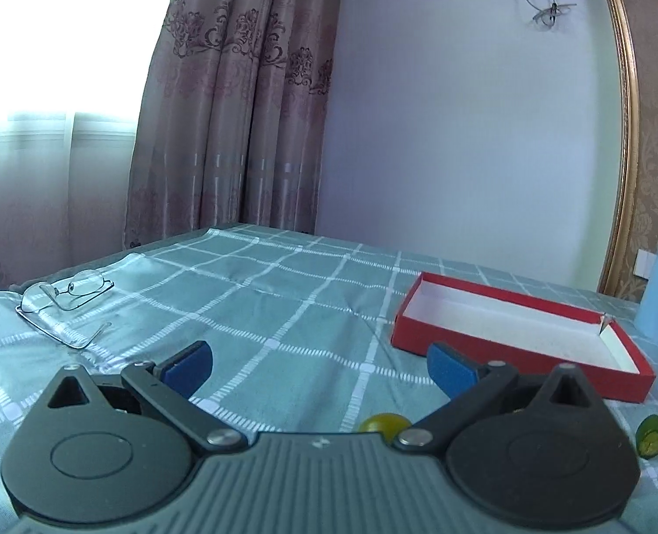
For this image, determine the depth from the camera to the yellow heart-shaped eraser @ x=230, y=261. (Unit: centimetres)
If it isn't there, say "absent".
absent
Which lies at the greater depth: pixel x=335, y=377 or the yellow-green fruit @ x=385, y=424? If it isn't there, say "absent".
pixel x=335, y=377
